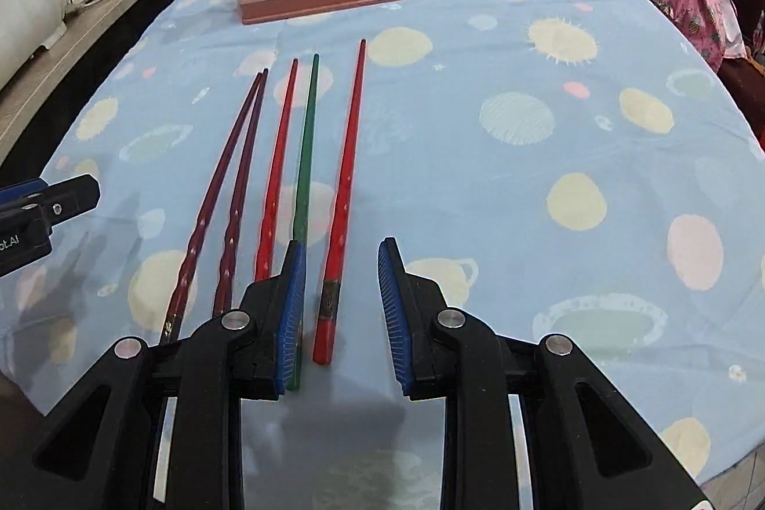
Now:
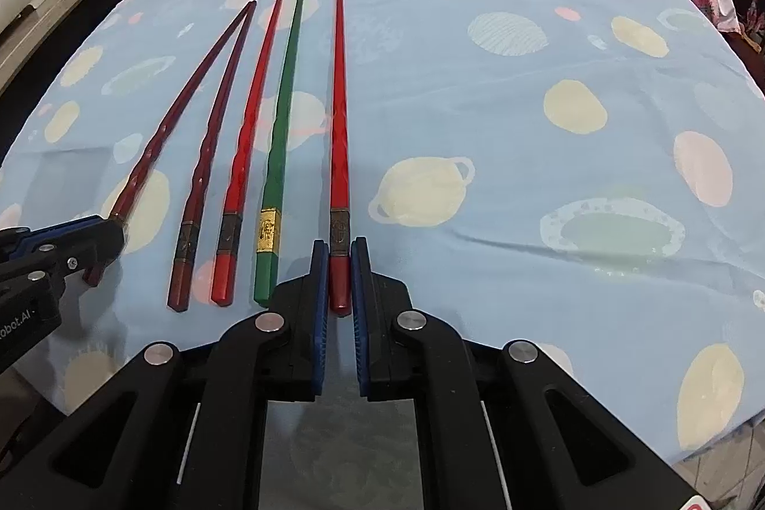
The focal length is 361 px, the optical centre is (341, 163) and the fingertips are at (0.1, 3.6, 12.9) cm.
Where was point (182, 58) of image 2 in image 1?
[199, 130]
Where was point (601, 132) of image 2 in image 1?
[599, 227]
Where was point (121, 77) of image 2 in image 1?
[138, 143]
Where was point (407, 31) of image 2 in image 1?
[420, 117]
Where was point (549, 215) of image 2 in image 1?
[542, 313]
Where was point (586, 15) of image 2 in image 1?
[595, 90]
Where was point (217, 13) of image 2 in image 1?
[231, 80]
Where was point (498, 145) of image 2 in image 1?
[501, 246]
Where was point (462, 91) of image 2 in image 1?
[470, 188]
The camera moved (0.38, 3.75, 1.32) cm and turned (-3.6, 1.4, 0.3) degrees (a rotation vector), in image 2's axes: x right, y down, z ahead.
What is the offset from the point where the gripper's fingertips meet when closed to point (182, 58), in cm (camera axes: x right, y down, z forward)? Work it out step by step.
Same point in image 1: (199, 130)
Lens distortion: too large to triangulate
Depth ≈ 24.6 cm
Right of the camera ≈ -12.1 cm
Down from the camera ≈ -8.0 cm
Offset = (right, down, depth) - fingertips = (-12.1, -8.0, 24.6) - (0.1, 3.6, 12.9) = (-12.2, -11.6, 11.7) cm
If I closed now, would that point be between the fingertips? no
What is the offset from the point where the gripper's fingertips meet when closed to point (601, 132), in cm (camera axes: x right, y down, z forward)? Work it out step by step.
Same point in image 1: (599, 227)
Lens distortion: too large to triangulate
Depth ≈ 13.8 cm
Right of the camera ≈ 12.3 cm
Down from the camera ≈ -1.5 cm
Offset = (right, down, depth) - fingertips = (12.3, -1.5, 13.8) - (0.1, 3.6, 12.9) = (12.2, -5.1, 0.9) cm
If I closed now, would that point be between the fingertips? no
